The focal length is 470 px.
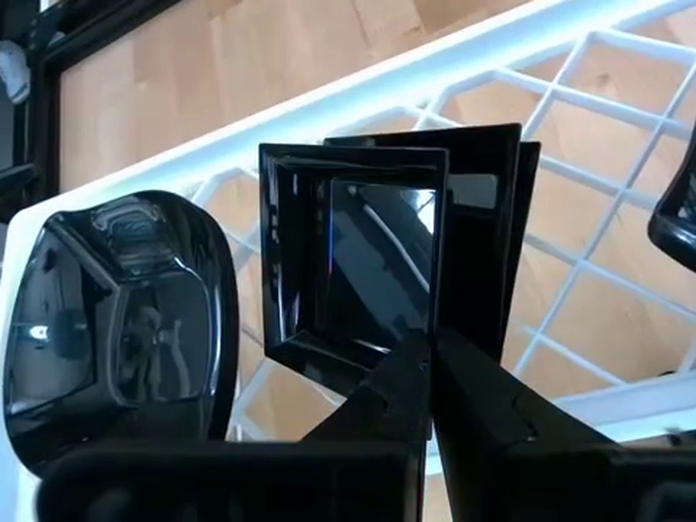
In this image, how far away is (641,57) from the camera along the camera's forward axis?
0.290 metres

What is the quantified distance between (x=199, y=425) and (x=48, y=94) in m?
0.542

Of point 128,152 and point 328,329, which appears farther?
point 128,152

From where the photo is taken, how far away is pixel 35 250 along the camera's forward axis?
6.91 inches

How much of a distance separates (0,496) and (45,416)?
0.066 metres

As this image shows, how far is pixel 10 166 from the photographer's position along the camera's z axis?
485mm

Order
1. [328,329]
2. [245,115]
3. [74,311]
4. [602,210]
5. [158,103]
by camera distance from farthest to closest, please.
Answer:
[158,103] → [245,115] → [602,210] → [74,311] → [328,329]

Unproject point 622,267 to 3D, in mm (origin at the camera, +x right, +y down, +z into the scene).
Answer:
(158, 4, 257)

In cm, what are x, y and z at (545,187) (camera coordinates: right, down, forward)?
(12.7, -4.7, 29.1)

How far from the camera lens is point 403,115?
0.580 ft

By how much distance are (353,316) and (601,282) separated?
194 millimetres

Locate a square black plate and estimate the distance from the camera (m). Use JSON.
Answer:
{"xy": [354, 261], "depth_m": 0.129}

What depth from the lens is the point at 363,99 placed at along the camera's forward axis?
0.583ft

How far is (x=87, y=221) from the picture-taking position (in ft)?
0.575

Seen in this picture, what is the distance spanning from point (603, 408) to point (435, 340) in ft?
0.186

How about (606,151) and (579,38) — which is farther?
(606,151)

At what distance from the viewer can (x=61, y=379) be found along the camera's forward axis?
5.93 inches

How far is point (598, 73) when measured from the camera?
0.299 m
